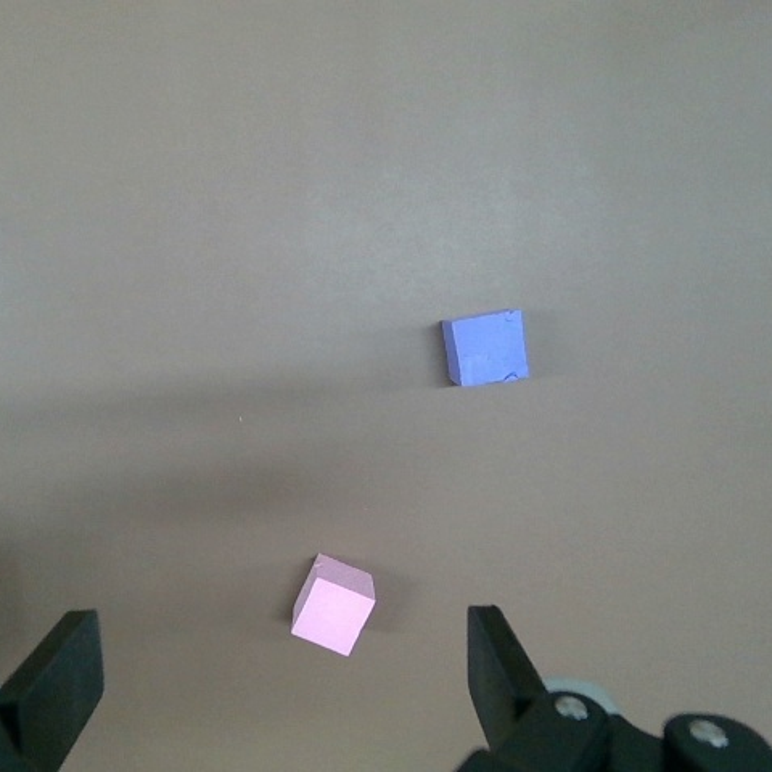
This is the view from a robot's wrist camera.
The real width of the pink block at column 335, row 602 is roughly 65 millimeters.
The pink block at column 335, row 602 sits 572 millimeters from the camera.
